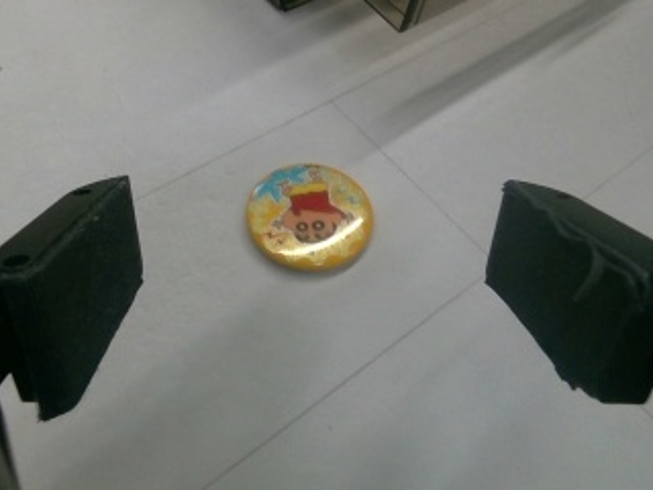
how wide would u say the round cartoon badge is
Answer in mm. 43 mm.
